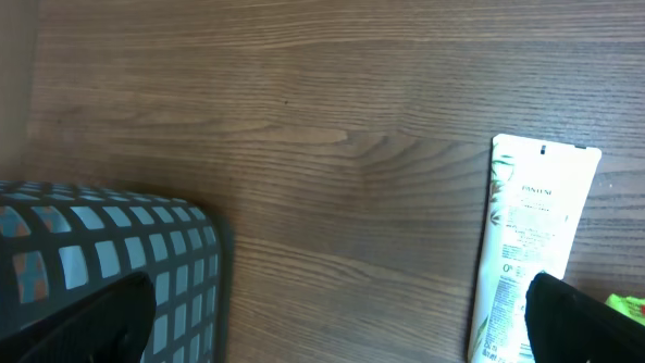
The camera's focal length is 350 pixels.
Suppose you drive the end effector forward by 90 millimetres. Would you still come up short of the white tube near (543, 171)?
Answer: Yes.
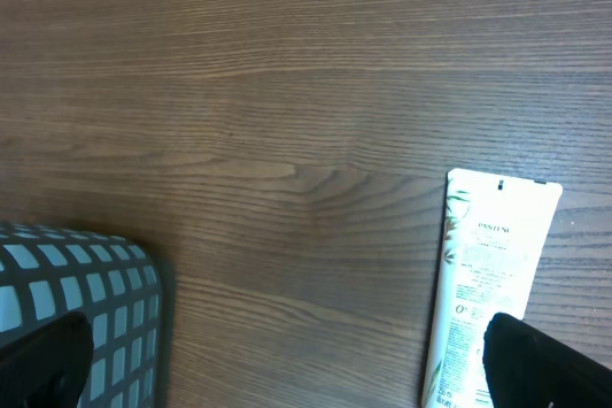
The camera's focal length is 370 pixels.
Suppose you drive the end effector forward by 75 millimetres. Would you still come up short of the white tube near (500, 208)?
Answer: Yes.
